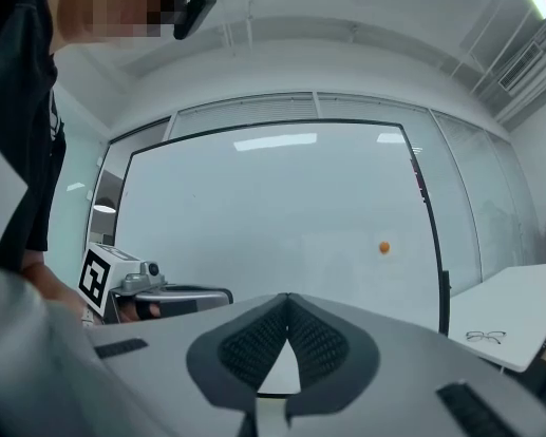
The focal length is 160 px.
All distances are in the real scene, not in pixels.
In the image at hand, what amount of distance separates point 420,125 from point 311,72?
1.049 meters

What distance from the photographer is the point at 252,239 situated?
17.48 inches

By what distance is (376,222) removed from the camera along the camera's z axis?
409 millimetres

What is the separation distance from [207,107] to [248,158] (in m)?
0.966

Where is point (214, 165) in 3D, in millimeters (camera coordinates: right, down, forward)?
(-199, -180, 514)

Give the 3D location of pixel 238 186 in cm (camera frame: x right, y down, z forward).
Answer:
(-10.9, -9.9, 48.5)

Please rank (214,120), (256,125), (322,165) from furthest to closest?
(214,120) > (256,125) > (322,165)

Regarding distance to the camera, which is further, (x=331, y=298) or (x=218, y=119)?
(x=218, y=119)

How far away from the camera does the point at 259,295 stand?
407 mm

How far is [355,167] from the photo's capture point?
453 millimetres

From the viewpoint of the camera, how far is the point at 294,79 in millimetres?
1025

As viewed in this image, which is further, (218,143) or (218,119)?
(218,119)

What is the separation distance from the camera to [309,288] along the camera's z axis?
395 millimetres

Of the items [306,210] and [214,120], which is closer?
[306,210]

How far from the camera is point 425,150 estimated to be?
2.778 feet

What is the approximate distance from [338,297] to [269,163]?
0.443 m

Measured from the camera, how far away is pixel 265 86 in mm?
1026

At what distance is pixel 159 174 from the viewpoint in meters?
0.542

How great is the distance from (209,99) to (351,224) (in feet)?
4.434

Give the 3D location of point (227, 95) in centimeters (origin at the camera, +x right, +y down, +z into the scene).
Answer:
(-36.9, -94.6, 103.3)

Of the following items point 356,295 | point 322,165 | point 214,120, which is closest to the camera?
point 356,295

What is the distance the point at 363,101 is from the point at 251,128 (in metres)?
1.085

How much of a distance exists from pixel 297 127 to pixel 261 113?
66.7 centimetres
